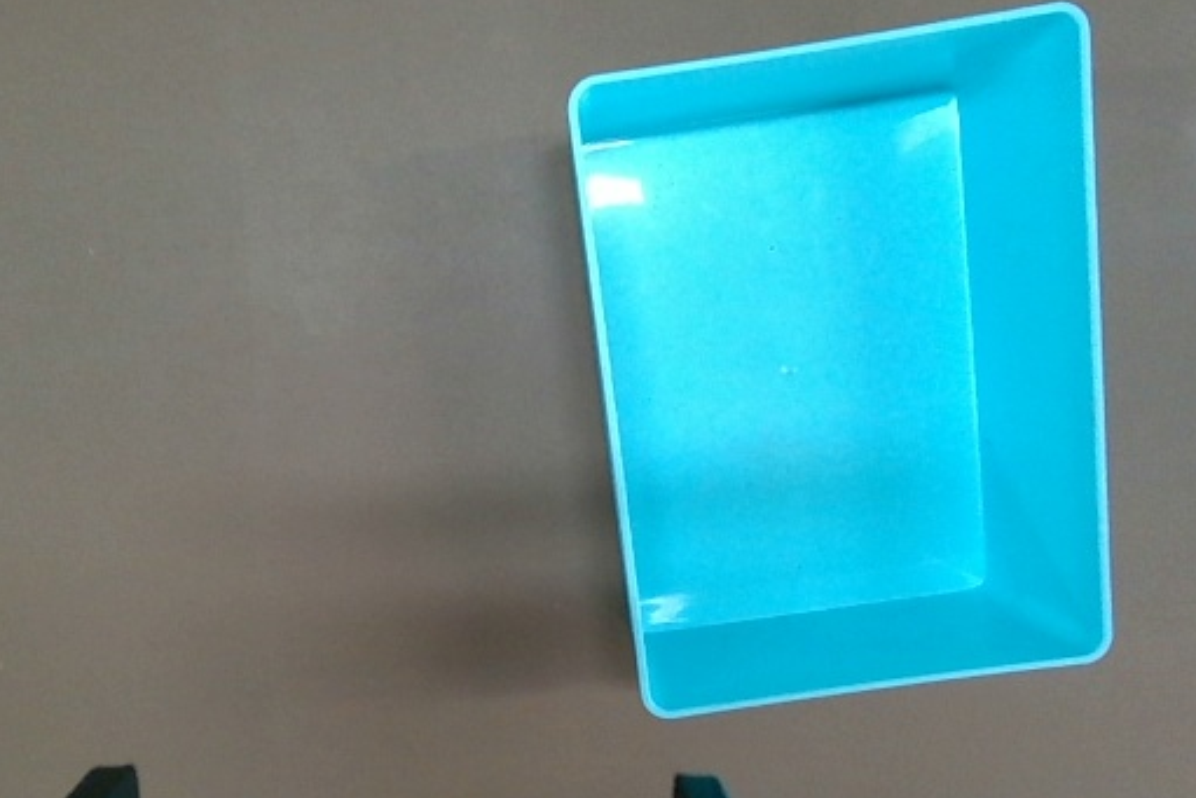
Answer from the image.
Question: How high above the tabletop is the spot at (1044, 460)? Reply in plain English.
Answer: Its height is 5.7 centimetres.

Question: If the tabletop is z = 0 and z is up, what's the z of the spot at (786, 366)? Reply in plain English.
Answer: It's 0.0 centimetres up.

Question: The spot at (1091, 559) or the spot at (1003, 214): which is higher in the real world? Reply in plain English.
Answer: It's the spot at (1091, 559).

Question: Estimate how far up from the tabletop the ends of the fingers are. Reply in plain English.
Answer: The tips are 39.2 centimetres up.

